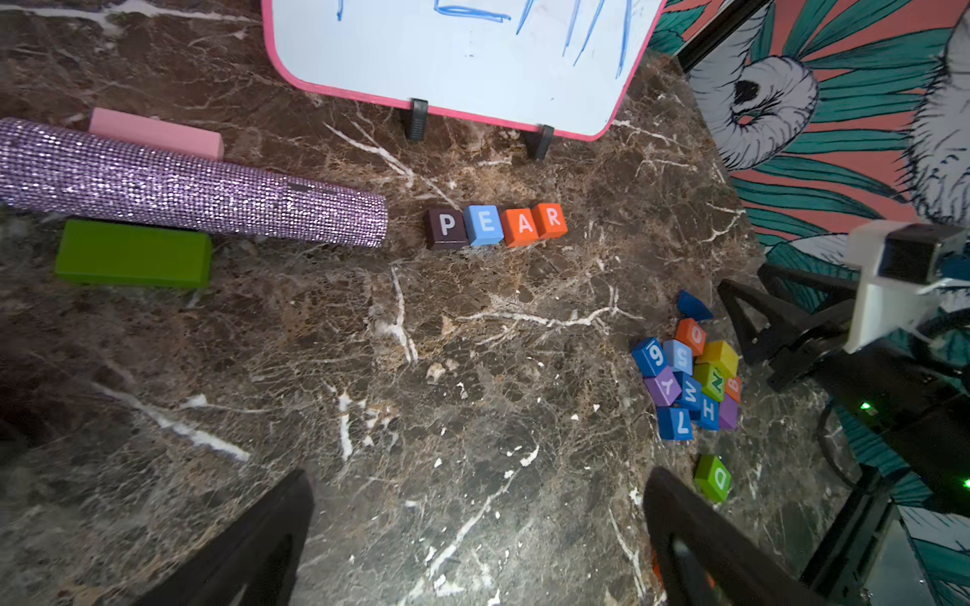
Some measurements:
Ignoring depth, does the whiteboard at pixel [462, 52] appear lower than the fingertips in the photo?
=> No.
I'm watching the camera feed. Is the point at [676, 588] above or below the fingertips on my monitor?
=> Below.
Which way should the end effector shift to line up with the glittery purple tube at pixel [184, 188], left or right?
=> left
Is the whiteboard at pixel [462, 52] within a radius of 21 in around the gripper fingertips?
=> Yes.
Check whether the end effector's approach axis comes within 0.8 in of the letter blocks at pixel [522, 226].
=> No.
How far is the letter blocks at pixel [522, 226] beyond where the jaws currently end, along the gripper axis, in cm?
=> 24.9
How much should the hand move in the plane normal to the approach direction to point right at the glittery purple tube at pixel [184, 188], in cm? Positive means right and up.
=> (-15.9, 5.3)
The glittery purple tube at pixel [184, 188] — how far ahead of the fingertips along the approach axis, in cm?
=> 12.7
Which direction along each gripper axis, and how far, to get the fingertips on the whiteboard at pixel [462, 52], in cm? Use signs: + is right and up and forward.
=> (-1.1, 12.8, 27.2)
